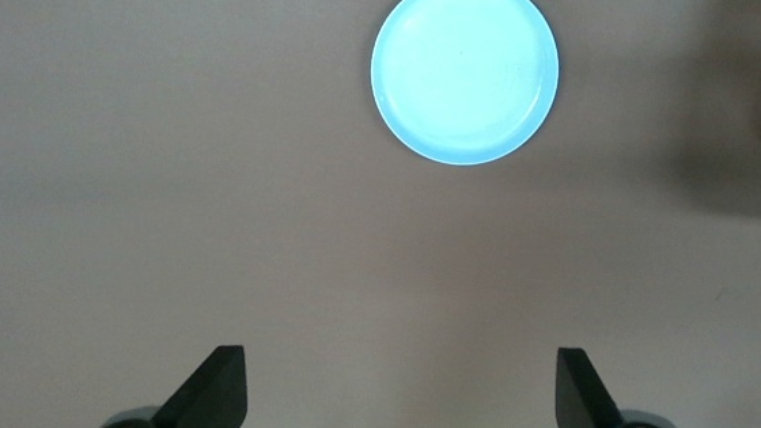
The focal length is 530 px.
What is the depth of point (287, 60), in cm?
54.2
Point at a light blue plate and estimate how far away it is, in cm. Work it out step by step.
Pixel: (464, 56)
Edge pixels: (371, 69), (557, 69)
Size in pixels = 557 − 371 = 186 px
True size ≈ 18.6 cm
Distance = focal length × true size ÷ size in pixels = 530 × 18.6 ÷ 186 = 53.0 cm
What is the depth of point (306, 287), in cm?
61.8
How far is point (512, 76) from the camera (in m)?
0.54
